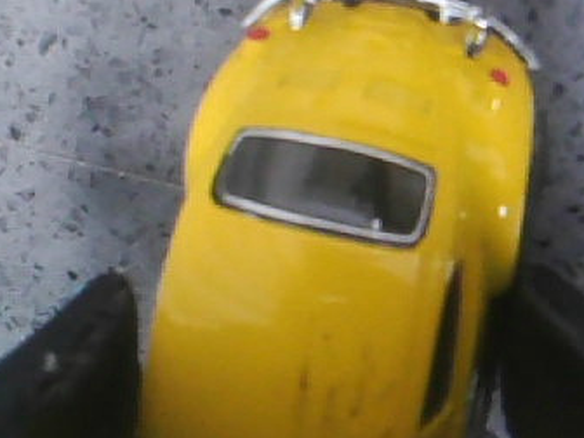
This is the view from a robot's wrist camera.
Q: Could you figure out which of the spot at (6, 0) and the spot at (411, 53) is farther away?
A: The spot at (6, 0) is farther.
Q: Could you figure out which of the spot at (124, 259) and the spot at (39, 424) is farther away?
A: The spot at (124, 259) is farther.
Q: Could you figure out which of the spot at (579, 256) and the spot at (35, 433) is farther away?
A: The spot at (579, 256) is farther.
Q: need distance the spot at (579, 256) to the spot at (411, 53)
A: Straight line: 4.1 centimetres.
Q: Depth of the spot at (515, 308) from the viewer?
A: About 10.4 centimetres from the camera.
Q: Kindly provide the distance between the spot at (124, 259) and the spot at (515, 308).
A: Just about 6.9 centimetres.
